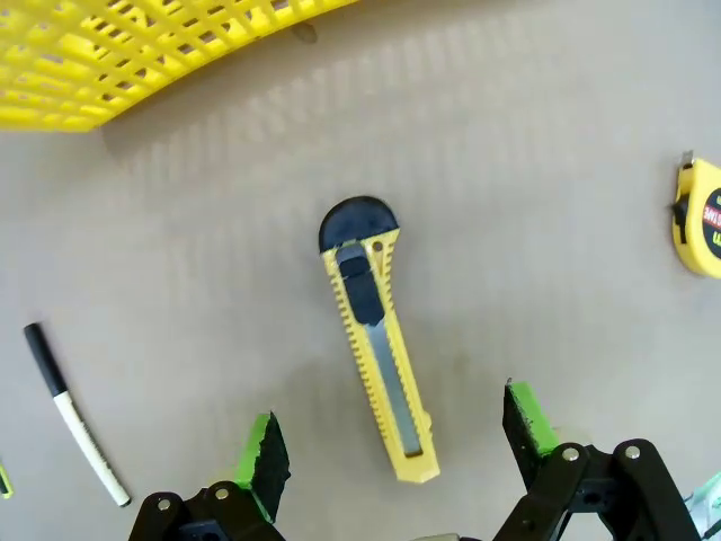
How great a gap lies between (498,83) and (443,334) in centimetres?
12.7

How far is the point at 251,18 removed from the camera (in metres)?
0.160

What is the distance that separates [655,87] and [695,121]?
3.5 centimetres

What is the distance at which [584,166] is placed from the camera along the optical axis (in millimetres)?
180

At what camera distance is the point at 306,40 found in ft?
0.600

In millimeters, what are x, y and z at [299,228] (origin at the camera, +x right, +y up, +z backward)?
(-29, 22, -193)

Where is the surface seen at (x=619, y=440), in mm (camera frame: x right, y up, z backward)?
(154, -98, -193)

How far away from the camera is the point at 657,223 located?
0.587 feet

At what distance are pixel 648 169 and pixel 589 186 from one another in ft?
0.136

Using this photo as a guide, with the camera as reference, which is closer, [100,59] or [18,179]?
[100,59]

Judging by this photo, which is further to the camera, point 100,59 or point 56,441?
point 56,441

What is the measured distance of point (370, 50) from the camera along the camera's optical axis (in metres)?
0.181

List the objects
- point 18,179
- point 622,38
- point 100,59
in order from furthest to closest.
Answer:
1. point 18,179
2. point 622,38
3. point 100,59

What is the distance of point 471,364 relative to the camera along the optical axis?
19.4 centimetres

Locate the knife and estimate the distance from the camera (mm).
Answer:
[377, 355], 186 mm

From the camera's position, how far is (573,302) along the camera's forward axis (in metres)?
0.187

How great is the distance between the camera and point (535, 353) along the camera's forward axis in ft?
0.628

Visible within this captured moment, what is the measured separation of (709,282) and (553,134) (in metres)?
0.135
